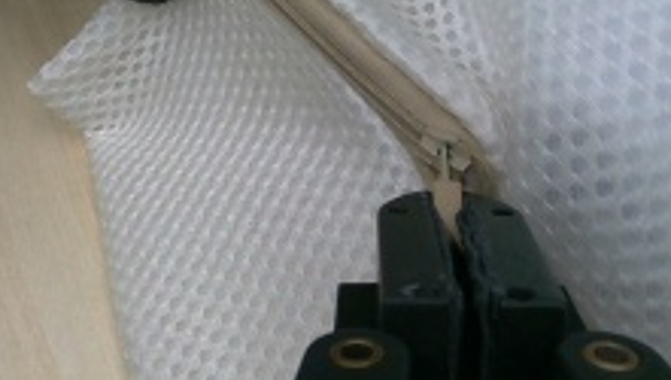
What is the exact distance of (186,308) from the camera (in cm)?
12.9

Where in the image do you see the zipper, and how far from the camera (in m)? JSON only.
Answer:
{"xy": [314, 16], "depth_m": 0.107}

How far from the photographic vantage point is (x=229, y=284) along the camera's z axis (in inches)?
5.03

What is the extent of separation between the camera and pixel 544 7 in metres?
0.095

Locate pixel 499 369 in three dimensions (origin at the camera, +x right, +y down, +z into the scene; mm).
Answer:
(18, 20, 71)

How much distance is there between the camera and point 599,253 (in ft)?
0.290

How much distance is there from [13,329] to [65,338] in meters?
0.012

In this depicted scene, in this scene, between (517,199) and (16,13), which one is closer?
(517,199)

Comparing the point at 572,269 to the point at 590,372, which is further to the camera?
the point at 572,269

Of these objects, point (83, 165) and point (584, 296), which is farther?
point (83, 165)

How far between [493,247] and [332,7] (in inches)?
1.88

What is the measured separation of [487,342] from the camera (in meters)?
0.071

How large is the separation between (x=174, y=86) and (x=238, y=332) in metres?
0.062

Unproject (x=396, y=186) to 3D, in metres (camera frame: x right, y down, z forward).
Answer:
(0.010, 0.000, 0.109)

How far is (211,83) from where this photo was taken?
14.5 cm

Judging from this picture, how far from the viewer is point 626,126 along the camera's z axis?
85 millimetres

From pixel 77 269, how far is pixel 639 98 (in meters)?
0.124

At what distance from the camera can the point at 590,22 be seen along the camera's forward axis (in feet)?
0.298
